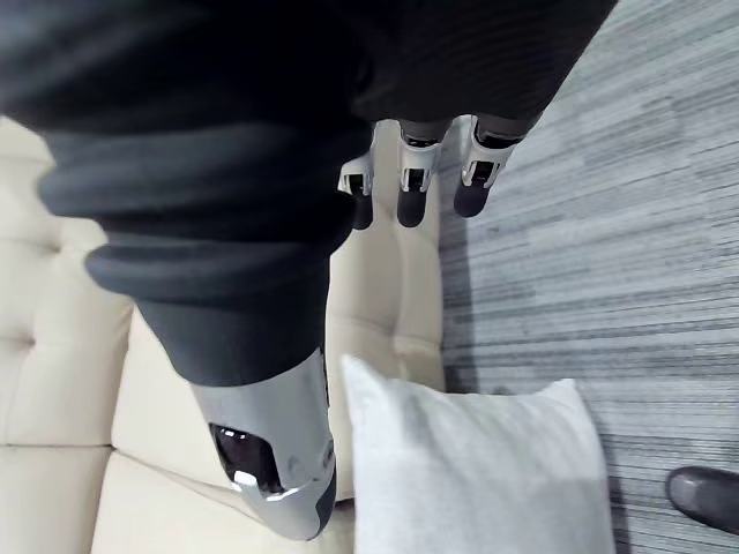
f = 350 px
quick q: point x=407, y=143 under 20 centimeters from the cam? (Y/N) Y
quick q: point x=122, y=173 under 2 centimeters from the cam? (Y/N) N
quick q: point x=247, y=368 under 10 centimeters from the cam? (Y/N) Y
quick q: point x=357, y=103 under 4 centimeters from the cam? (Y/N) N
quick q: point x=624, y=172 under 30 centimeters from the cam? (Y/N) N
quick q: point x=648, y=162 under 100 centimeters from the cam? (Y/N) Y
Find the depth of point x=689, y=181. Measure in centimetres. 51.6 centimeters
